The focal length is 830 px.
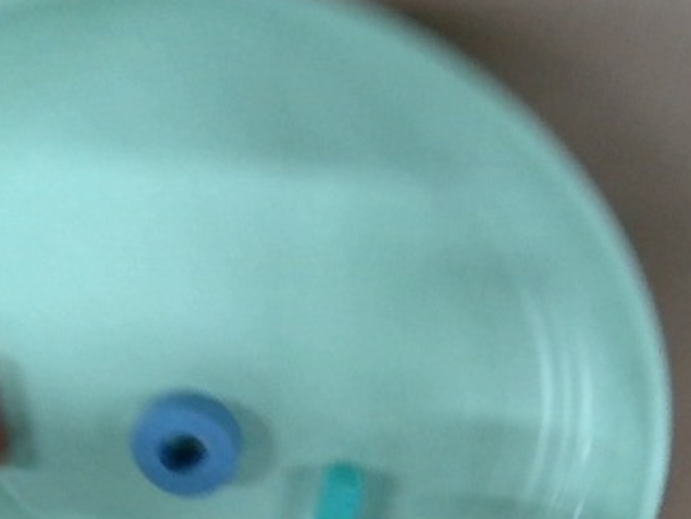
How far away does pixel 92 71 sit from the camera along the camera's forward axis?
16.2cm

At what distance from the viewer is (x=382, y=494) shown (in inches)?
7.76

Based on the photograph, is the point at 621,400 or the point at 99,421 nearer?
the point at 621,400

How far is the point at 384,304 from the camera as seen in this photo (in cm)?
17.9

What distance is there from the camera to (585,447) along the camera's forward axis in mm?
176

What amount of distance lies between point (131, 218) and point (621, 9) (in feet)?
0.347

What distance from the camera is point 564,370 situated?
0.569 feet

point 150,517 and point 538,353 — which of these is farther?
point 150,517

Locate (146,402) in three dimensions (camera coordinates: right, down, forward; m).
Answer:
(-0.047, 0.034, 0.193)

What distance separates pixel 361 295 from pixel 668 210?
0.218ft

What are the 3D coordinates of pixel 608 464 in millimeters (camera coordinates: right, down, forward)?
(56, 44, 173)

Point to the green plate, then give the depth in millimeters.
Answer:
(370, 163), 167 millimeters

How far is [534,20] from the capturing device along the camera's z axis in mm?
159

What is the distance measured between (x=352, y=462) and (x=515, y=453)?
38 mm

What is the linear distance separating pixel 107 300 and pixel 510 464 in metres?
0.099

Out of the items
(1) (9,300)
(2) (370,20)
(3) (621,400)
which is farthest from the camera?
(1) (9,300)

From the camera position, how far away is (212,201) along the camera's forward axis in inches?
6.82

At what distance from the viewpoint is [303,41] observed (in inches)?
5.93
